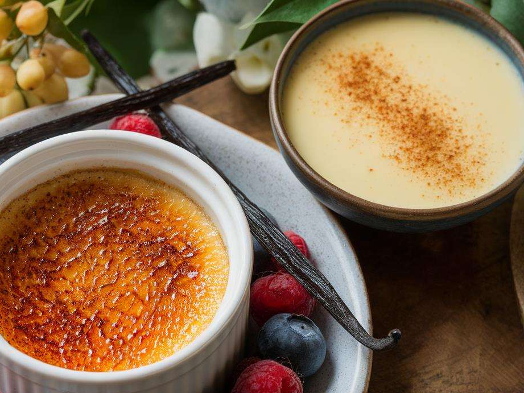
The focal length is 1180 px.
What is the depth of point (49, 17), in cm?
41.8
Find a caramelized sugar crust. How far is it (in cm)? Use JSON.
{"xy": [102, 272], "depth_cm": 36.7}
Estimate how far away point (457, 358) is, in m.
0.385
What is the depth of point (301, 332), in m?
0.354
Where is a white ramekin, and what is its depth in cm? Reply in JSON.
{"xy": [106, 387], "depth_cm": 32.6}
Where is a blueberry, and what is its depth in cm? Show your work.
Pixel: (293, 342)
Edge pixels: (263, 326), (324, 358)
Size in pixels = √((324 - 263)² + (358 - 326)²) = 69 px
Physical size ≈ 2.1 cm
Distance from the camera = focal length × physical size / size in pixels = 1180 × 2.1 / 69 = 35.9 cm
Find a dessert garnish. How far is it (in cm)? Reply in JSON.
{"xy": [36, 132], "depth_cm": 39.3}
